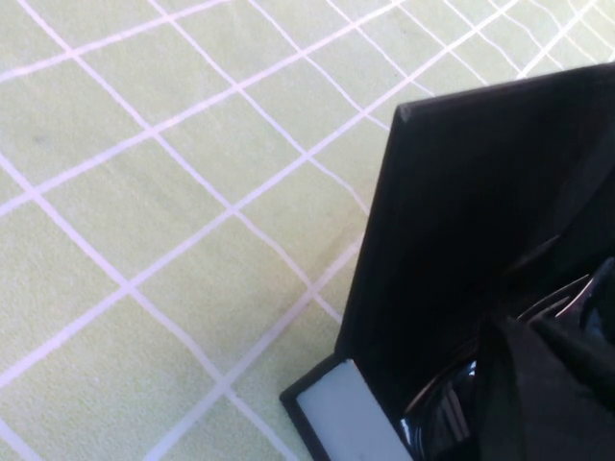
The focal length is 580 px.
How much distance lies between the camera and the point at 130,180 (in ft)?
0.61

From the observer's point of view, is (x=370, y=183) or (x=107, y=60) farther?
(x=370, y=183)

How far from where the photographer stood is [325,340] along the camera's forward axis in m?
0.19

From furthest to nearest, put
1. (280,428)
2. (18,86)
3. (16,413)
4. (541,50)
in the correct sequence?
(541,50), (18,86), (280,428), (16,413)

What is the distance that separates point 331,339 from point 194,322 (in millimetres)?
46

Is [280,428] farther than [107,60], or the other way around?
[107,60]

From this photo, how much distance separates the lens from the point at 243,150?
0.21 metres

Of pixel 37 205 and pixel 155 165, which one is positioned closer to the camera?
pixel 37 205

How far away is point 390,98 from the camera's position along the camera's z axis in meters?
0.27

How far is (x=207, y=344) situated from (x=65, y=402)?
0.04 m

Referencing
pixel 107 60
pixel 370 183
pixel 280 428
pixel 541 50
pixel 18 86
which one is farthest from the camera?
pixel 541 50

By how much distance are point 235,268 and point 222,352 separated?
0.096 feet

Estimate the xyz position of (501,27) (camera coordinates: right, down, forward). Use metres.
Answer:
(0.124, -0.133, 0.369)

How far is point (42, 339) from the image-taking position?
149 mm

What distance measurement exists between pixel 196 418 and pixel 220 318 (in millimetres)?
30

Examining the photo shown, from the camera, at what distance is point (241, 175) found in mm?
208

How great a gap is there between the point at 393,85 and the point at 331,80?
1.46 inches

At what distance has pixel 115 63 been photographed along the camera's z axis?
0.21 m

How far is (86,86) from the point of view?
19.8 cm

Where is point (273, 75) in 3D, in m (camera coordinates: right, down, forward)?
(-0.013, -0.069, 0.245)

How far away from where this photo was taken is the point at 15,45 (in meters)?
0.19

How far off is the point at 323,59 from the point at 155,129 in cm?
9.9

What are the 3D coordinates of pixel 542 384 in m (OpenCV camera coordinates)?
(0.033, 0.020, 0.082)
